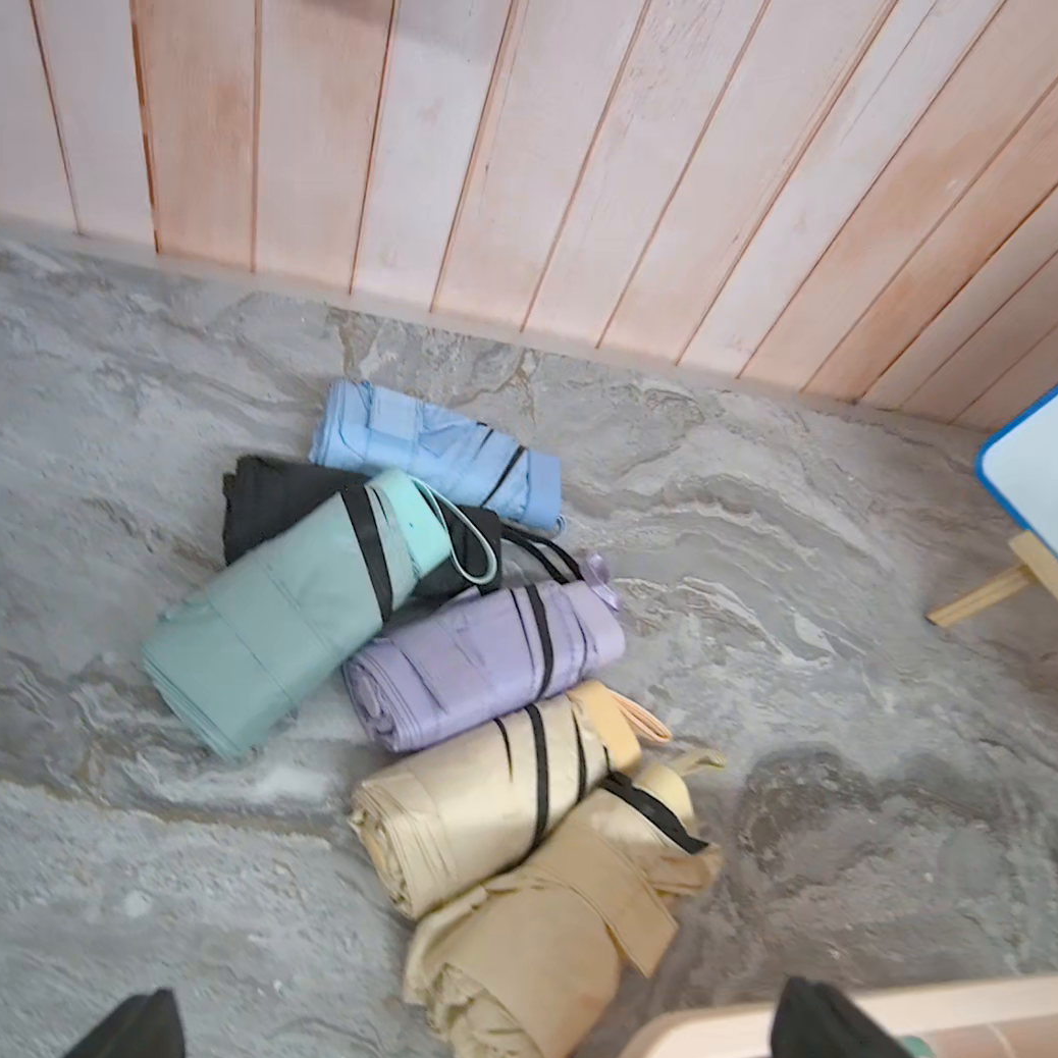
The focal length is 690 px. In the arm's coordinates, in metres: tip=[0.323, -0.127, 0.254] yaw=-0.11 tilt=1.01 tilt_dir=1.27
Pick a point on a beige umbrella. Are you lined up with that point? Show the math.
Beige umbrella: pixel (513, 957)
Going straight down, the gripper lands at: (321, 1029)
Error right in the image ≈ 0.070 m
Error up in the image ≈ 0.024 m
Image right, in the arm's axes = (cos(yaw), sin(yaw)) = (cos(-0.11), sin(-0.11)) = (0.994, -0.110)
Image up, in the arm's axes = (-sin(yaw), cos(yaw)) = (0.110, 0.994)
Move = error right * image right + error up * image up = 0.070 * (0.994, -0.110) + 0.024 * (0.110, 0.994) = (0.072, 0.016) m
New position = tip + move = (0.323, -0.127) + (0.072, 0.016) = (0.395, -0.111) m
Distance to move = sqrt(0.072^2 + 0.016^2) = 0.074 m
Lined up (within 0.02 m)? 0.074 >= 0.02, so no
